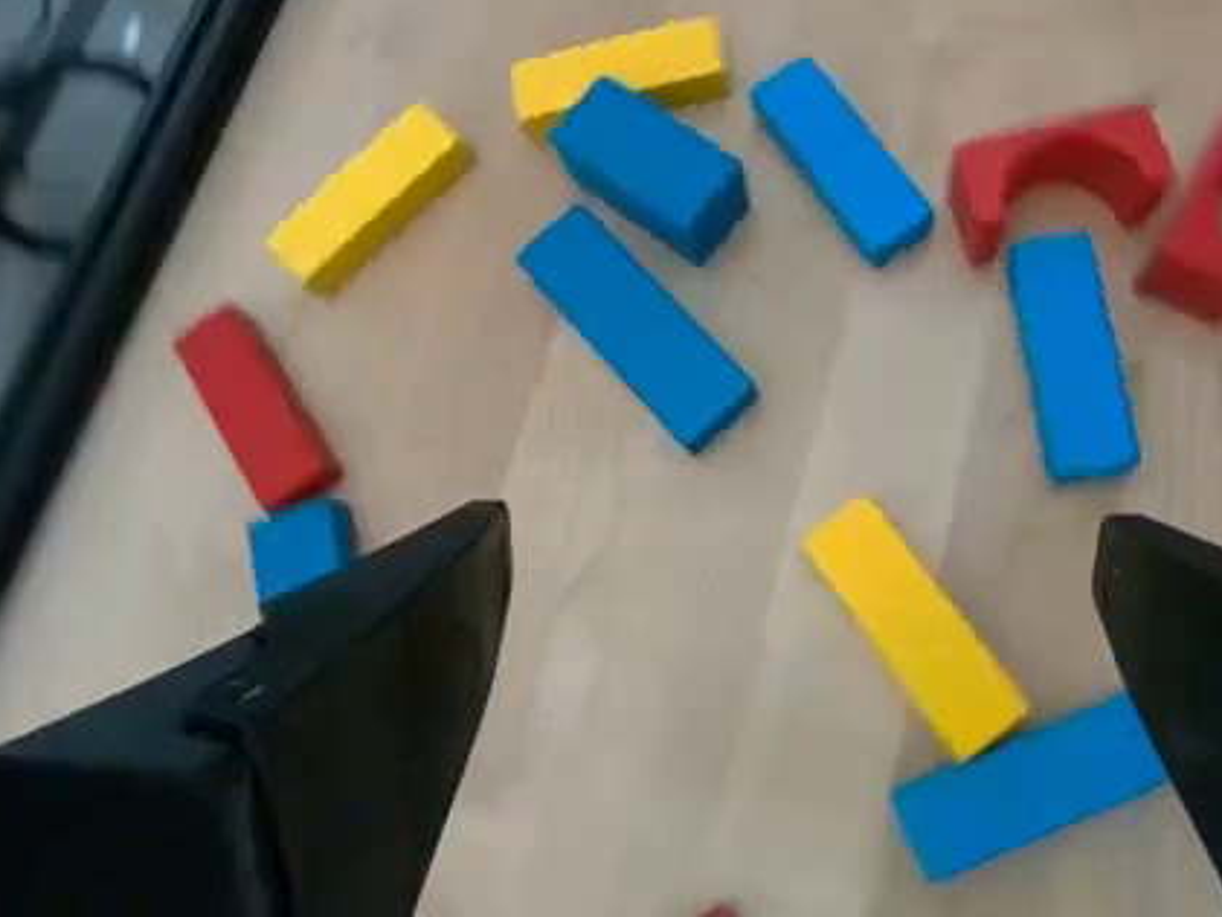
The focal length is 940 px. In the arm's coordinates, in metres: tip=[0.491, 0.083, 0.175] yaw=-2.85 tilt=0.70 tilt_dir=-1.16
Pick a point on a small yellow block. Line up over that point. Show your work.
Small yellow block: at (666, 59)
Where the gripper would land: (829, 676)
Error right in the image ≈ -0.048 m
Error up in the image ≈ 0.208 m
Image right, in the arm's axes = (cos(yaw), sin(yaw)) = (cos(-2.85), sin(-2.85)) = (-0.958, -0.287)
Image up, in the arm's axes = (-sin(yaw), cos(yaw)) = (0.287, -0.958)
Move = error right · image right + error up · image up = -0.048 · (-0.958, -0.287) + 0.208 · (0.287, -0.958) = (0.106, -0.185) m
New position = tip + move = (0.491, 0.083) + (0.106, -0.185) = (0.597, -0.102) m
Distance to move = √(0.106² + (-0.185)²) = 0.213 m
Already lined up (within 0.02 m)? 0.213 ≥ 0.02, so no
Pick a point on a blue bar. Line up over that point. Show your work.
Blue bar: at (608, 294)
Where the gripper would land: (829, 676)
Error right in the image ≈ -0.067 m
Error up in the image ≈ 0.120 m
Image right, in the arm's axes = (cos(yaw), sin(yaw)) = (cos(-2.85), sin(-2.85)) = (-0.958, -0.287)
Image up, in the arm's axes = (-sin(yaw), cos(yaw)) = (0.287, -0.958)
Move = error right · image right + error up · image up = -0.067 · (-0.958, -0.287) + 0.120 · (0.287, -0.958) = (0.099, -0.096) m
New position = tip + move = (0.491, 0.083) + (0.099, -0.096) = (0.590, -0.013) m
Distance to move = √(0.099² + (-0.096)²) = 0.138 m
Already lined up (within 0.02 m)? 0.138 ≥ 0.02, so no
